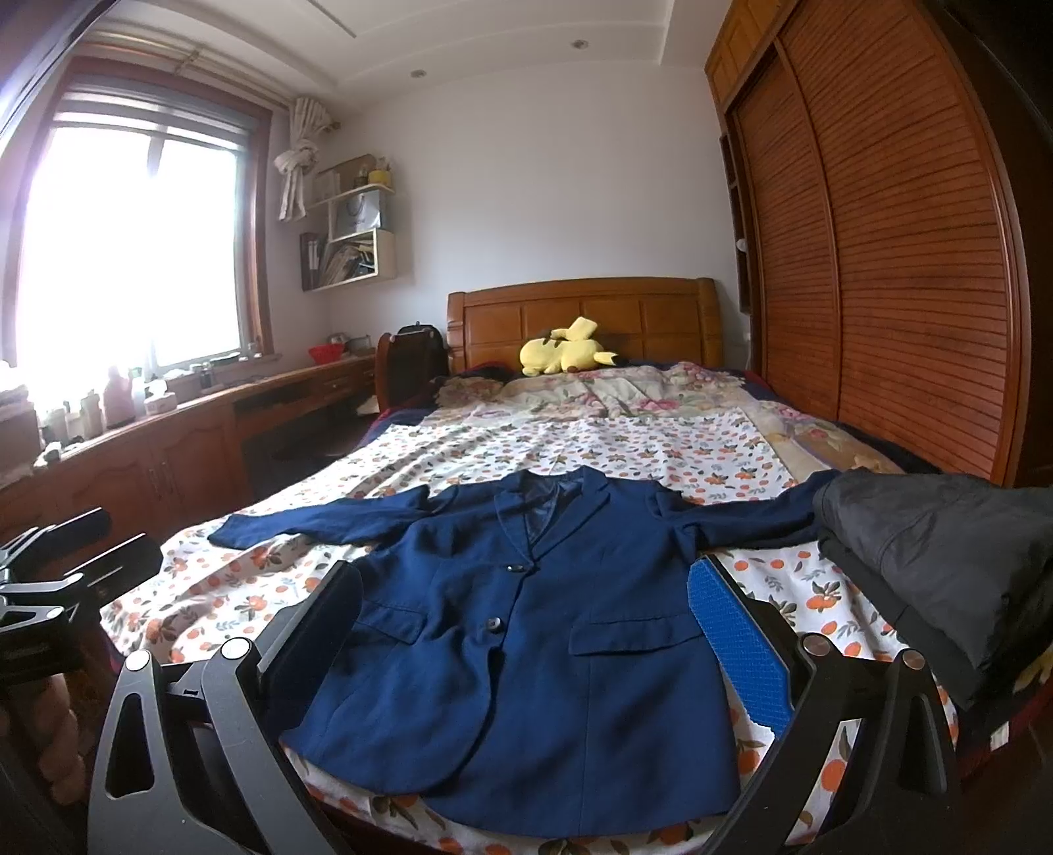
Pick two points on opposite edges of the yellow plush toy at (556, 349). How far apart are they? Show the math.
Actual span ≈ 37.1 cm
Opposite edges: (520, 357), (594, 341)
Span in the image = sqrt((594 - 520)^2 + (357 - 341)^2) = 76 px
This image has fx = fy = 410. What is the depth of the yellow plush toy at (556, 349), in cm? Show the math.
Distance from the camera = focal length * actual span / span in the image = 410 * 37.1 / 76 = 200.1 cm
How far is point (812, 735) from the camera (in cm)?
4.0
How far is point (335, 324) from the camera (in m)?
2.382
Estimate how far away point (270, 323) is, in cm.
182.7
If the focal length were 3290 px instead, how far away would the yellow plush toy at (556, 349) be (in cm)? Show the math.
Distance from the camera = focal length * actual span / span in the image = 3290 * 37.1 / 76 = 1606.0 cm
